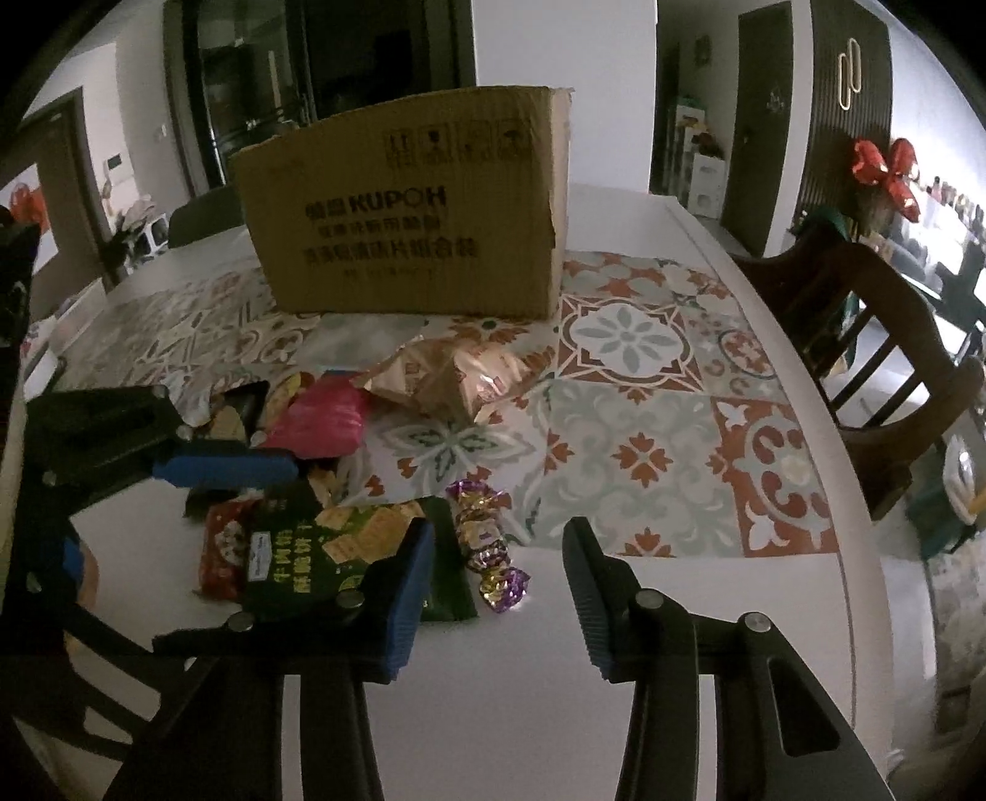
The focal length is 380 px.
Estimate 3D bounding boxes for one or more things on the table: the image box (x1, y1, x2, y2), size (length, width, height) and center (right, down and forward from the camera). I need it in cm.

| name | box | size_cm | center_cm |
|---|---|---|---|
| shiny gold snack wrapper | [352, 339, 539, 424] | [7.1, 5.3, 3.8] | [-2.2, -1.0, 18.5] |

